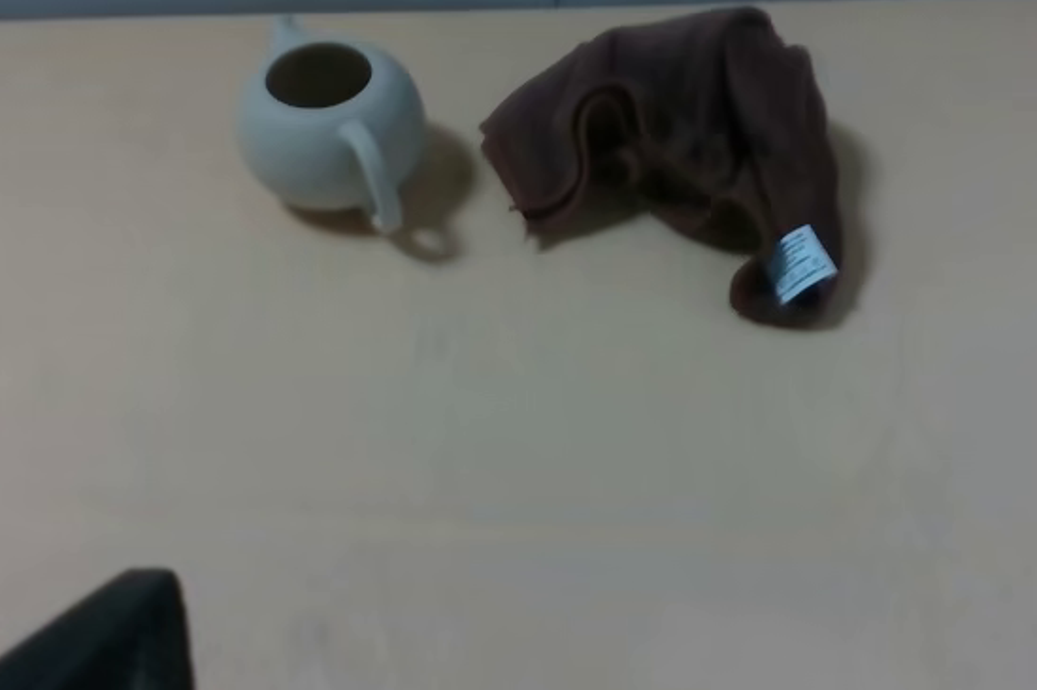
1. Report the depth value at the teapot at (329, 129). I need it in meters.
~0.509 meters.
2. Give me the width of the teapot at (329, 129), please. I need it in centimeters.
~8.2 centimeters.
